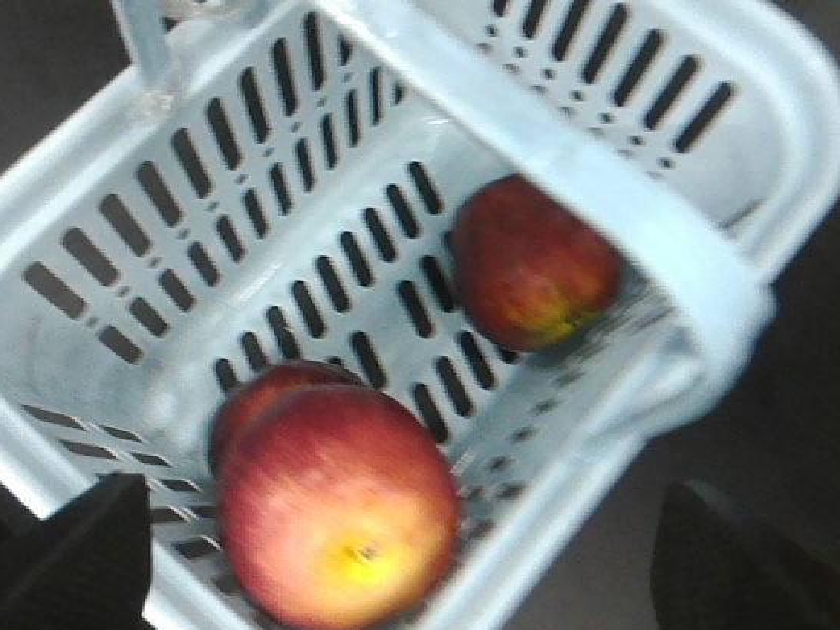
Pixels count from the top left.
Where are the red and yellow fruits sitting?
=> The fruits are inside the light blue plastic basket.
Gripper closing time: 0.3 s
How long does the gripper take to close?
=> 0.3 s
How much further along its pointing direction must the tool tip go to reach the level of the basket seen at (14,282)?
=> 12.1 centimetres
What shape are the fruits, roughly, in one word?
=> Round
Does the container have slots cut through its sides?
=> Yes, many slots.
How far do I need to slide sideways to line up with the basket seen at (14,282)?
=> left 12.0 centimetres
